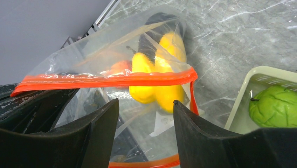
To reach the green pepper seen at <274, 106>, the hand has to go right.
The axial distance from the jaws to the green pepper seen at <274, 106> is 24 mm.
